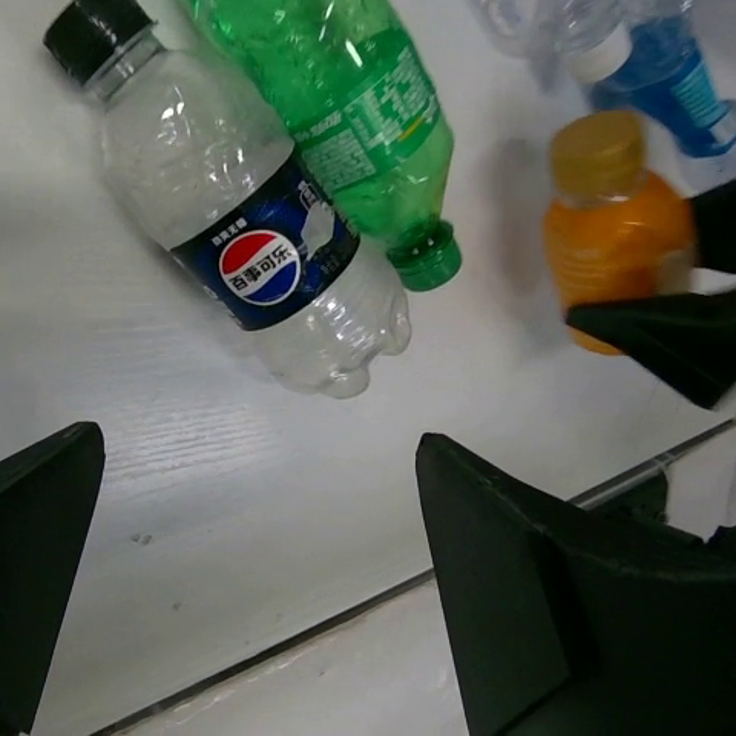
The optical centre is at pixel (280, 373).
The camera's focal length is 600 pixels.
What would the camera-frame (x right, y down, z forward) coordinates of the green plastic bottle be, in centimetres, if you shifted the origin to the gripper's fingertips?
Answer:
(2.4, -11.6, 4.4)
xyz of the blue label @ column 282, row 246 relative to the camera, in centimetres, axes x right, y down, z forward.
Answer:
(0.1, -4.0, 18.9)
